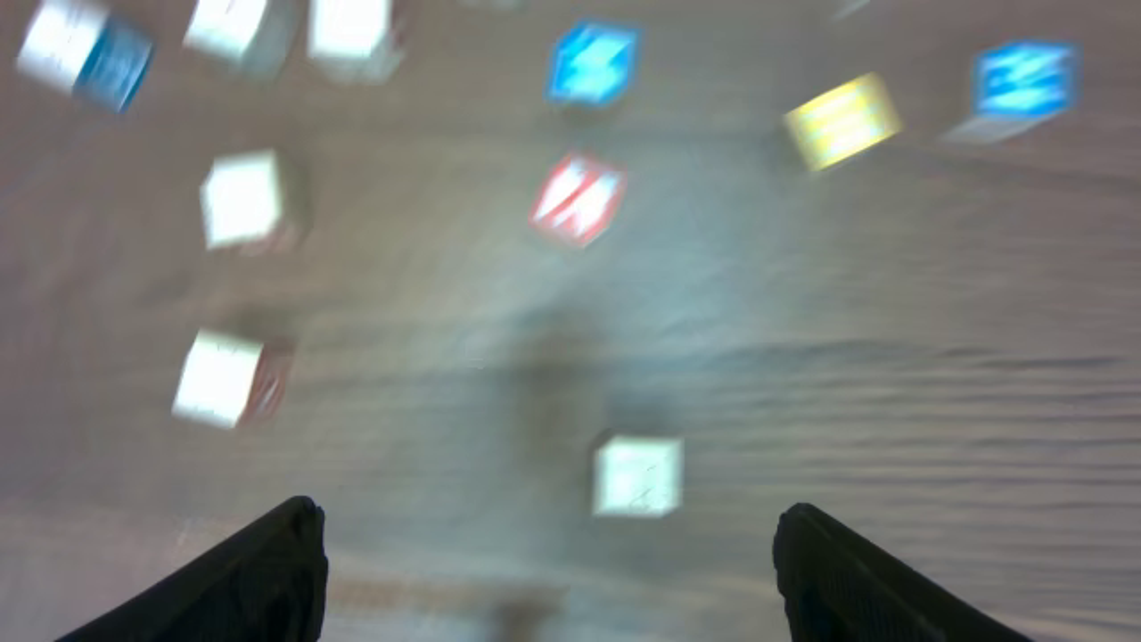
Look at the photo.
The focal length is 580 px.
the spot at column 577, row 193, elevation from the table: 3 centimeters.
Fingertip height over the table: 18 centimeters.
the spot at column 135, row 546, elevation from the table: 0 centimeters.
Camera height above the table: 28 centimeters.
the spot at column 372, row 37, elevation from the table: 3 centimeters.
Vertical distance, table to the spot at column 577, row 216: 3 centimeters.
